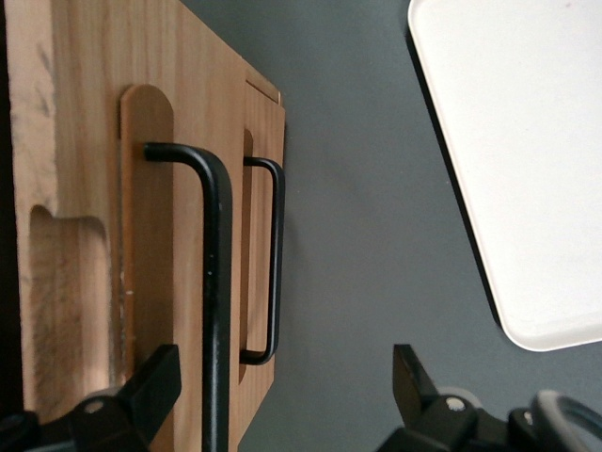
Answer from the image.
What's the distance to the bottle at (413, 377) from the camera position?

This image doesn't seem to have a bottle in it.

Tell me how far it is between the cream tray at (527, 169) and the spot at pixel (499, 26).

140 mm

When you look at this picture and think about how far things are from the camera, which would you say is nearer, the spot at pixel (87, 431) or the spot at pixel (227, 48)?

the spot at pixel (87, 431)

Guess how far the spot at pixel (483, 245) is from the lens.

373 mm

